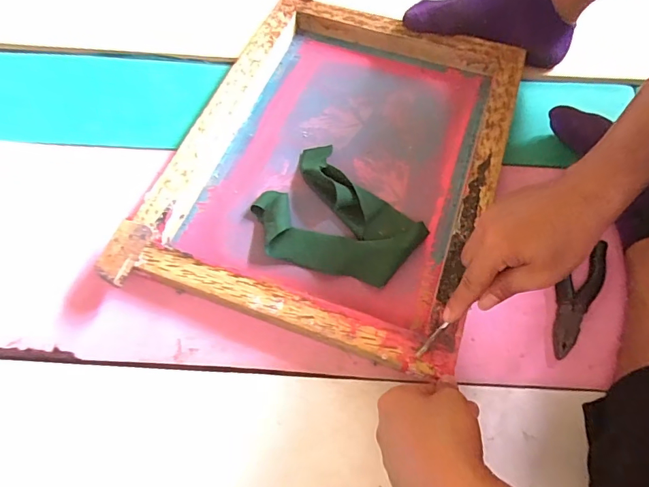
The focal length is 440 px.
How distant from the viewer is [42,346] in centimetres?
47.8

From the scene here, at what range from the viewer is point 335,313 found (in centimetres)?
44.8

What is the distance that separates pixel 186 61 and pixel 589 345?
627mm

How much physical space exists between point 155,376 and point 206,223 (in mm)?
174

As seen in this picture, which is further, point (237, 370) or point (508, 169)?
point (508, 169)

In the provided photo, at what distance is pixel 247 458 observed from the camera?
1.404 feet

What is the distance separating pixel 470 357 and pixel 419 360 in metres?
0.066

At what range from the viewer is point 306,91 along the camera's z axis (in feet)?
2.009

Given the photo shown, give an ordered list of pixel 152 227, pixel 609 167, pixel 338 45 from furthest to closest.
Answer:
pixel 338 45 → pixel 152 227 → pixel 609 167

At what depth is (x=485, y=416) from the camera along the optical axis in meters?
0.430

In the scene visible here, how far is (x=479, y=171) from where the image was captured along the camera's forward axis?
1.671 ft

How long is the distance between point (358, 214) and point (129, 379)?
0.292 metres

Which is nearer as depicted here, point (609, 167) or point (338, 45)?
point (609, 167)

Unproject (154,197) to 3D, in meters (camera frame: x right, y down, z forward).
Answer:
(-0.192, -0.053, 0.512)

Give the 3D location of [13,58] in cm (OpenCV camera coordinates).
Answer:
(-43.4, -26.0, 63.5)

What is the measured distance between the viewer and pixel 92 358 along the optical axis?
47.0 centimetres

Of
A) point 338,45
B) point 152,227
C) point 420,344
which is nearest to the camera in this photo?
point 420,344

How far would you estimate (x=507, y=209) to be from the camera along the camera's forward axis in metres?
0.366

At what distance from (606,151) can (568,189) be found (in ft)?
0.142

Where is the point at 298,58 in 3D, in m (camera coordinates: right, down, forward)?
(-0.037, -0.269, 0.635)

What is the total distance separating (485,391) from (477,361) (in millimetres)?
29

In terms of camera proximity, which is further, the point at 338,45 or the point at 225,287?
the point at 338,45

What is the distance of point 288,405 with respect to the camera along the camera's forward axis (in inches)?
17.52
